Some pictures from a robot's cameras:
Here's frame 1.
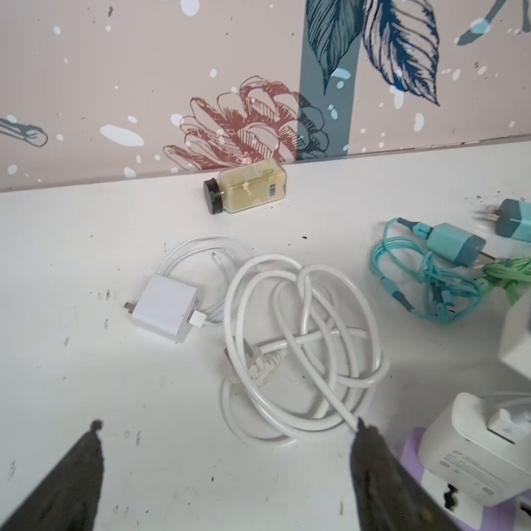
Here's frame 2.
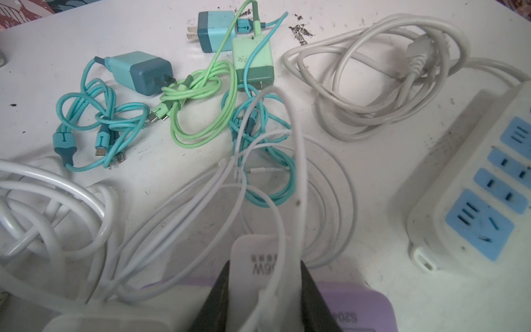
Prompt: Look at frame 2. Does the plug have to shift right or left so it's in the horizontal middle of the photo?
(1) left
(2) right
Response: 2

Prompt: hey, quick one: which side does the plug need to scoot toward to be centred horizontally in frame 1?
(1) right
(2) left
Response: 1

